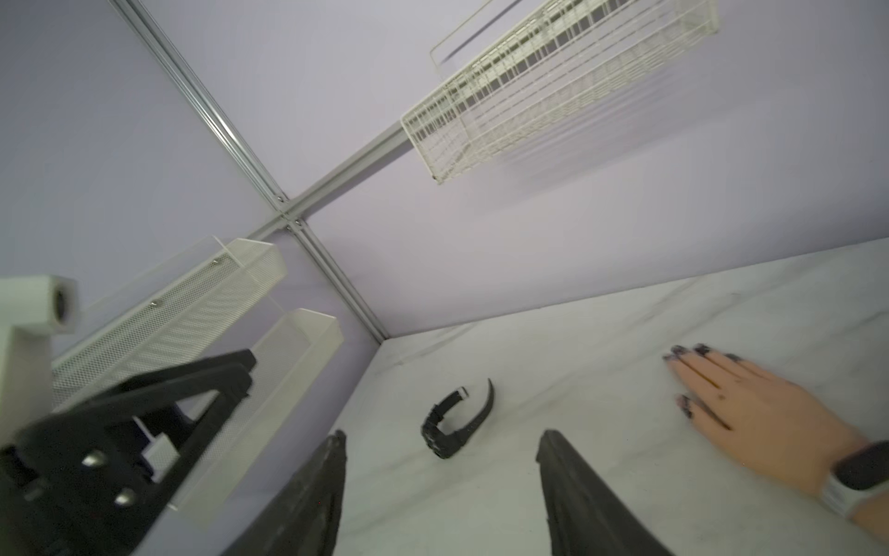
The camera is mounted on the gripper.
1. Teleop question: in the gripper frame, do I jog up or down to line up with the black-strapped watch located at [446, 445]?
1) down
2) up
1
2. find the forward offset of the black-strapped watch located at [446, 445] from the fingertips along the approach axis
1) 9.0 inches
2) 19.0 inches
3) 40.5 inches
1
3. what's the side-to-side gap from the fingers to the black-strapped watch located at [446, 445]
0.3 inches right.
